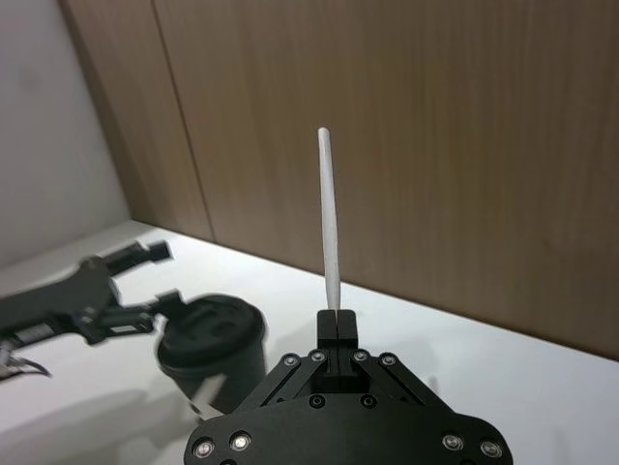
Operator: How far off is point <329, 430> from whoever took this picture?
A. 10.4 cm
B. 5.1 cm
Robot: A.
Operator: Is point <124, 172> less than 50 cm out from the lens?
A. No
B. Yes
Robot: A.
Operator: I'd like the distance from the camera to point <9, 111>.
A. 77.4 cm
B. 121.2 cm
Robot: A.
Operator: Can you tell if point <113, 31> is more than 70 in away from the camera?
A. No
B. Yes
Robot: A.
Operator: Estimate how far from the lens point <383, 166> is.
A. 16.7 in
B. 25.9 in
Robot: A.
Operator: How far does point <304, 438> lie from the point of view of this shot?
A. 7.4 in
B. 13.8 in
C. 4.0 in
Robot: C.
